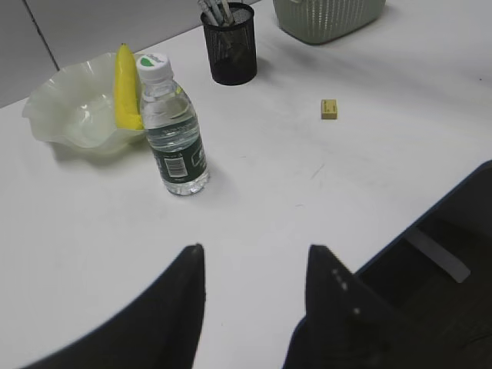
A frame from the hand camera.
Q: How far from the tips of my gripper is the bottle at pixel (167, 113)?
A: about 28.9 centimeters
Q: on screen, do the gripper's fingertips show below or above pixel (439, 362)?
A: above
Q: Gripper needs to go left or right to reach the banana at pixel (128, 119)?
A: left
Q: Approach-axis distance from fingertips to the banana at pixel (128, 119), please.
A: about 40.2 centimeters
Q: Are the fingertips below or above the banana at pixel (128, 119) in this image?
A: below
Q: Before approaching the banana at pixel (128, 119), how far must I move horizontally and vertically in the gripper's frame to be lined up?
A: left 16.4 centimeters; down 4.4 centimeters
